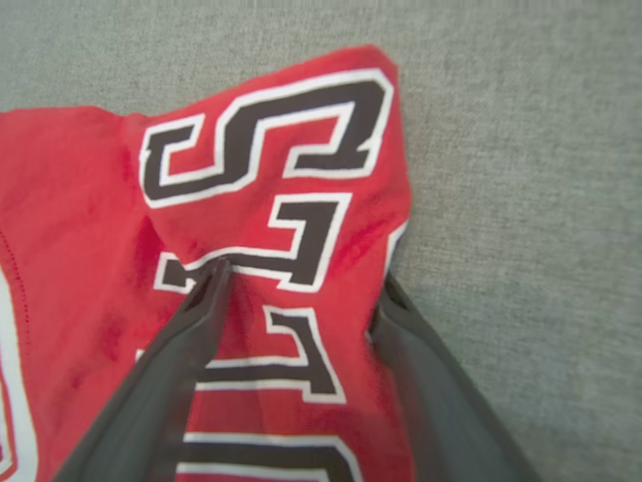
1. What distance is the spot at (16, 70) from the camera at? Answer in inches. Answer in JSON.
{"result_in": 6.6}
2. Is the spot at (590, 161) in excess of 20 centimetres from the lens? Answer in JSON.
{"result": false}
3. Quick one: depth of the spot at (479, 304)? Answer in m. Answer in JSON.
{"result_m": 0.093}
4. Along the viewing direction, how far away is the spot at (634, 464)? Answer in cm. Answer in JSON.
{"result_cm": 8.2}
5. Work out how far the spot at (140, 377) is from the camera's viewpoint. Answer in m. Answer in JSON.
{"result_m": 0.062}
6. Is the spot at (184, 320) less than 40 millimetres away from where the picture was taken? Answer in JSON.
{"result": false}
